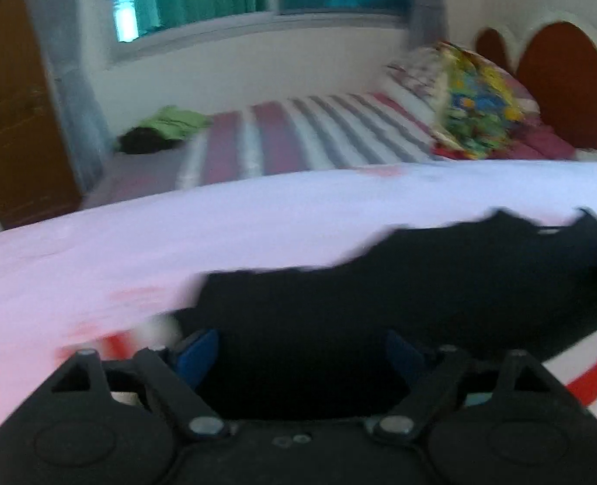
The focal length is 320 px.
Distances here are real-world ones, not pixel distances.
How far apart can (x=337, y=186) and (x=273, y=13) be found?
151.9 centimetres

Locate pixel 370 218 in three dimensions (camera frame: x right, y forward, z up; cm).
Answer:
(5.5, 24.5, 1.8)

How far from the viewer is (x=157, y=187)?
3.044ft

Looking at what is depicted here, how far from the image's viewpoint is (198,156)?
106.3cm

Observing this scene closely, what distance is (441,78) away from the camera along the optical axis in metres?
1.062

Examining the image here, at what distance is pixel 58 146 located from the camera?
1311 millimetres

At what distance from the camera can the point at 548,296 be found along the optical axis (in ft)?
0.530

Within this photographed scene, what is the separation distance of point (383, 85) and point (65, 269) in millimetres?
1634

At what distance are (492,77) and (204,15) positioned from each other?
134.8 centimetres

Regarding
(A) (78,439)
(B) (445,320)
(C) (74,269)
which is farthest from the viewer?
(C) (74,269)

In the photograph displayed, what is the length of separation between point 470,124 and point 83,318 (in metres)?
1.244

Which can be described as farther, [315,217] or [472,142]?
[472,142]

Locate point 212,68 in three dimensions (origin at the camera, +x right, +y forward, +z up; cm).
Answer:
(-42.7, 139.5, 86.4)

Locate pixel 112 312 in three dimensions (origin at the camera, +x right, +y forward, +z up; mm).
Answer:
(-126, 189, -46)

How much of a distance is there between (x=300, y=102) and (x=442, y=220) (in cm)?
141.0

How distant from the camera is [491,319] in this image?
157 millimetres

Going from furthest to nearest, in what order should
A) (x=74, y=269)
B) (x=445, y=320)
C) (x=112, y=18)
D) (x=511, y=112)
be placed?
(x=112, y=18) → (x=511, y=112) → (x=74, y=269) → (x=445, y=320)

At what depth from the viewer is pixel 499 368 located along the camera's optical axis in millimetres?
78

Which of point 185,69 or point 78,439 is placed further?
point 185,69

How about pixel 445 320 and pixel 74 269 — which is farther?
pixel 74 269

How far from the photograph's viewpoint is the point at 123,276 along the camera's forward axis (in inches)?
8.52

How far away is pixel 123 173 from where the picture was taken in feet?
3.427

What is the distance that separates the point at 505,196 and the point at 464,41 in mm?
1780
